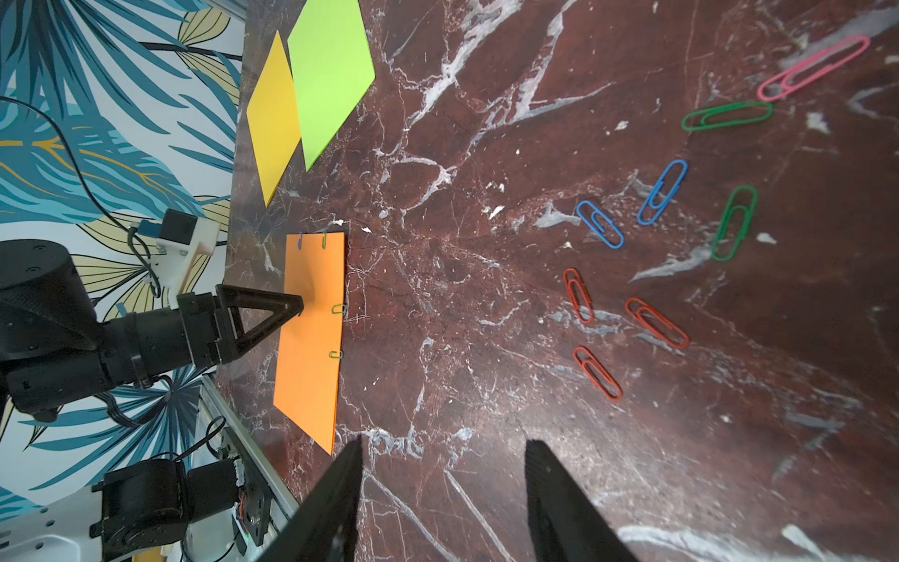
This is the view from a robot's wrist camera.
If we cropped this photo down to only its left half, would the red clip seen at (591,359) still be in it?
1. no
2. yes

1

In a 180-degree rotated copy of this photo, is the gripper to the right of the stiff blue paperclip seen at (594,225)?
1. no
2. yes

2

